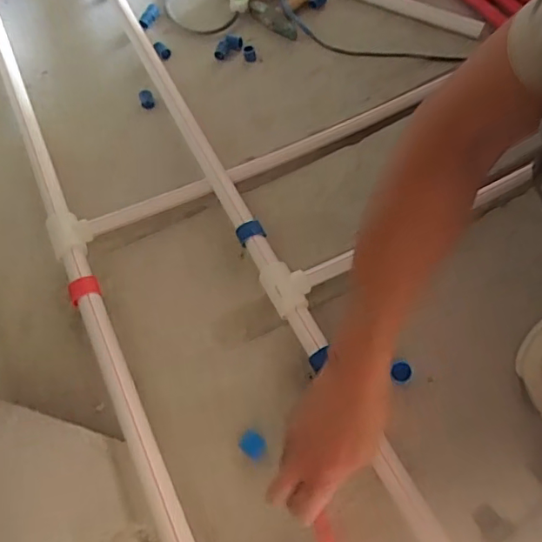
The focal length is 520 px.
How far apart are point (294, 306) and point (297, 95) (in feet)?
1.210

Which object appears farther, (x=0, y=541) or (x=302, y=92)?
(x=302, y=92)

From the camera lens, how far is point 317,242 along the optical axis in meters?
0.673

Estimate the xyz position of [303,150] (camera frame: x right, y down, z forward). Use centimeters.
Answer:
(4.6, -17.0, 72.4)

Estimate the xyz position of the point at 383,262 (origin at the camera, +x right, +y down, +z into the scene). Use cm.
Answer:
(10.0, -0.8, 45.6)

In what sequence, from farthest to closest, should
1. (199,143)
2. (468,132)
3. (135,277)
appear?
(199,143) > (135,277) > (468,132)

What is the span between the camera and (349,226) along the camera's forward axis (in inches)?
26.56

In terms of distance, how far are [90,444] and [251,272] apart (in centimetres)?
26.4

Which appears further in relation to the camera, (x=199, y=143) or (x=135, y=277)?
(x=199, y=143)

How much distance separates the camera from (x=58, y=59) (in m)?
0.851

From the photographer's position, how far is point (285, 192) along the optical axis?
0.699 metres

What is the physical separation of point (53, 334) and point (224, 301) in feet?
0.695

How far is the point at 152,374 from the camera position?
0.602 metres

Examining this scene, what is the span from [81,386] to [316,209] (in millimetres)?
351

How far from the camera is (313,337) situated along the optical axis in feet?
1.855

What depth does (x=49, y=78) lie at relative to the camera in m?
0.841

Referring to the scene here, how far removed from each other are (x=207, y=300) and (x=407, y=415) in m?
0.269

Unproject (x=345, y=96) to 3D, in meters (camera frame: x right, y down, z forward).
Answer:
(0.115, -0.268, 0.773)

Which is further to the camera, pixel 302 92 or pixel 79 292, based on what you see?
pixel 302 92

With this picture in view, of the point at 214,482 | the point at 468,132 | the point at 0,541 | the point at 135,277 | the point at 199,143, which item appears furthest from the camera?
the point at 199,143

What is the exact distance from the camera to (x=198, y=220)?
703mm

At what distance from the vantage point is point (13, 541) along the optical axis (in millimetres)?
310

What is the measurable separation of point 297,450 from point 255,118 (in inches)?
19.08
